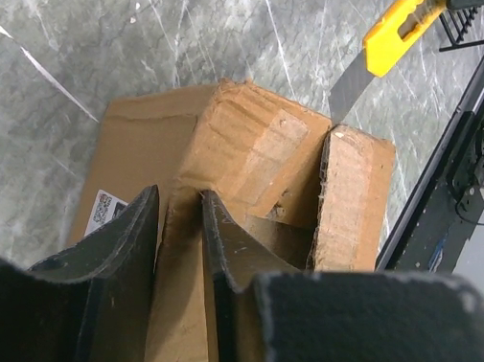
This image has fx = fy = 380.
the white label sideways correction: left 0.038 m
sensor-to-white label distance: 0.188 m
nearer jaws the box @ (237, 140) vs the yellow utility knife: the box
